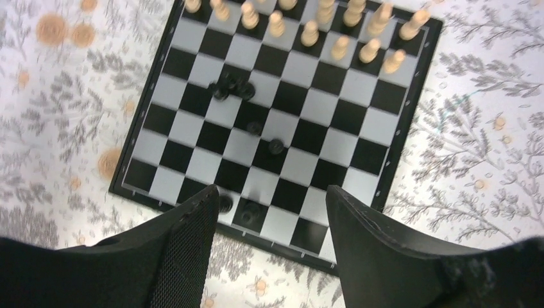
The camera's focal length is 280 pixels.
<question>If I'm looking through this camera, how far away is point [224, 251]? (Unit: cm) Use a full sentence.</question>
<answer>In camera coordinates, point [224, 251] has a depth of 30.5 centimetres.</answer>
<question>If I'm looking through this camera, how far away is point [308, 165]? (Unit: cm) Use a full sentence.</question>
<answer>In camera coordinates, point [308, 165] has a depth of 28.5 centimetres.</answer>
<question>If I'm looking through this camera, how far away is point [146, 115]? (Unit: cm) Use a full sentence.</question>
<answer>In camera coordinates, point [146, 115] has a depth of 30.0 centimetres.</answer>
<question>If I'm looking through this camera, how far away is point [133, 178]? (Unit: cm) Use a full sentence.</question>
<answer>In camera coordinates, point [133, 178] has a depth of 29.8 centimetres.</answer>
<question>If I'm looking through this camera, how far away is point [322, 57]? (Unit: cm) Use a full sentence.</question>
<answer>In camera coordinates, point [322, 57] has a depth of 28.9 centimetres.</answer>
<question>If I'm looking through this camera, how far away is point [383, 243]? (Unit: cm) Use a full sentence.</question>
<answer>In camera coordinates, point [383, 243] has a depth of 7.2 centimetres.</answer>
